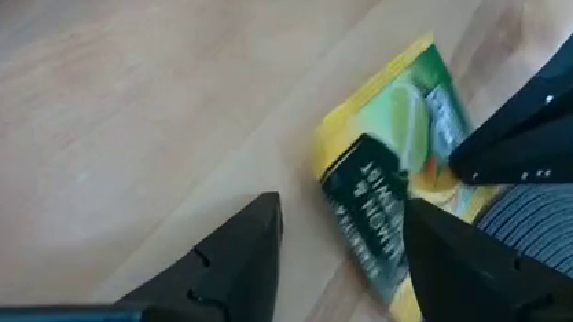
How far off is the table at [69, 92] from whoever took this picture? Around 0.087 m.
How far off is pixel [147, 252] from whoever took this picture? Around 0.093 m.
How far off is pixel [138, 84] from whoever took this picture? Around 0.095 m.
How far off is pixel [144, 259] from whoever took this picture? Around 0.093 m.
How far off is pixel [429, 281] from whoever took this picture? Around 0.089 m.
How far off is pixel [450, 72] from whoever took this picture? Around 0.162 m.
